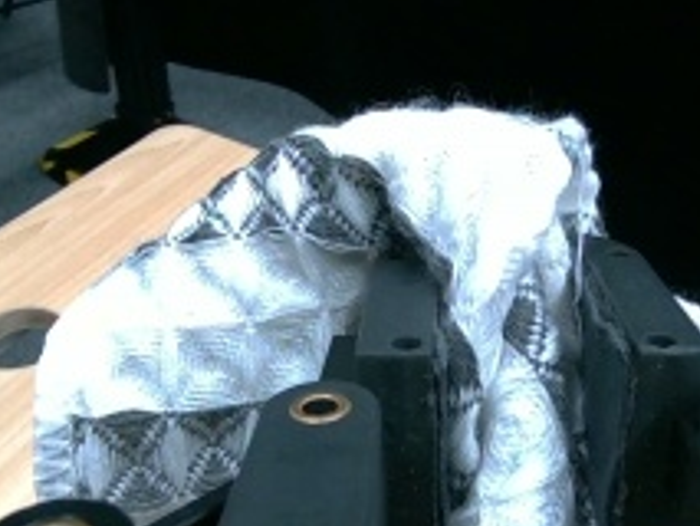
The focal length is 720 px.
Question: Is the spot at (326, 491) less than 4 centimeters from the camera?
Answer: no

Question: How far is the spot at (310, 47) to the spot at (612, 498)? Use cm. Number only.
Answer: 138.8

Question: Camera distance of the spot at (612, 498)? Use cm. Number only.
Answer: 7.9

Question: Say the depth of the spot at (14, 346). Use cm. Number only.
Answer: 43.6

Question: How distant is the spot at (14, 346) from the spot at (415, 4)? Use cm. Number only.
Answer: 84.8

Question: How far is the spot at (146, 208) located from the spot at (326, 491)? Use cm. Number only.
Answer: 50.8

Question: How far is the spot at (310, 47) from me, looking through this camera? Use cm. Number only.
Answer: 139.6

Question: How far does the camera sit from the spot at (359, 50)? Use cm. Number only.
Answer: 125.7

